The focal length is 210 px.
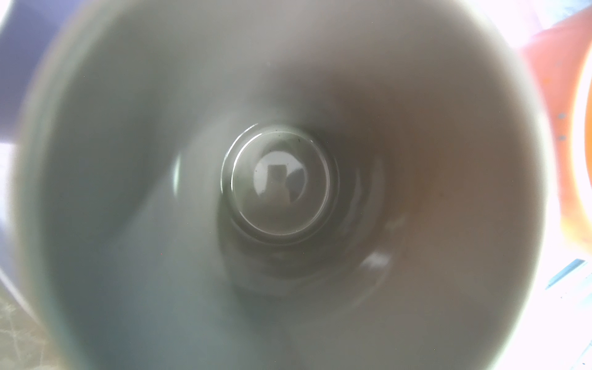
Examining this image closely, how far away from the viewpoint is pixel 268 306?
0.11m

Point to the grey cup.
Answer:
(282, 179)

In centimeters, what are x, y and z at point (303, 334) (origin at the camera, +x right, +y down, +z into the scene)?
(0.5, 4.6, 6.7)

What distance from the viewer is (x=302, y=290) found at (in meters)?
0.12

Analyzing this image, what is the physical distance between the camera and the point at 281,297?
120 millimetres

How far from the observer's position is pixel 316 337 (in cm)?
9.3

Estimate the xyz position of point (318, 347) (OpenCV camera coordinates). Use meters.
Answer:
(0.013, 0.066, 0.088)

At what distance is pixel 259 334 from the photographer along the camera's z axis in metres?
0.10

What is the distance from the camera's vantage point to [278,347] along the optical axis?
6.3 cm

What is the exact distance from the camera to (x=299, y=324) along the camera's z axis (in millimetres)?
71

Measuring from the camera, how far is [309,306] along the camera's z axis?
0.360 ft
